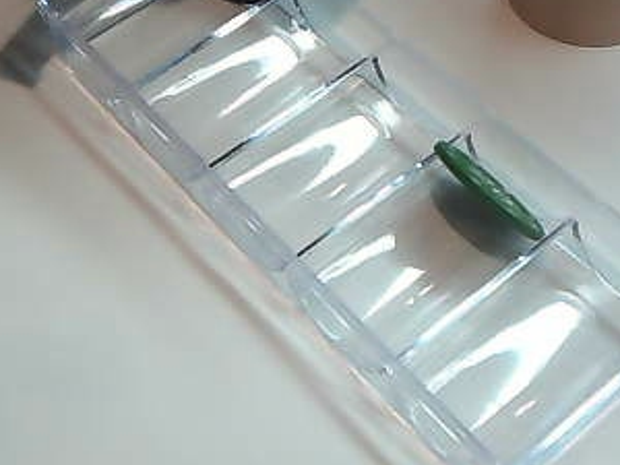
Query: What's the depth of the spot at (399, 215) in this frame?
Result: 287 mm or so.
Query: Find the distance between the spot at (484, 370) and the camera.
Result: That's 263 mm.
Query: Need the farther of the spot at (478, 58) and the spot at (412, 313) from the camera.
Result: The spot at (478, 58) is more distant.
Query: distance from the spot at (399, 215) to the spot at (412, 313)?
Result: Around 32 mm, point to point.
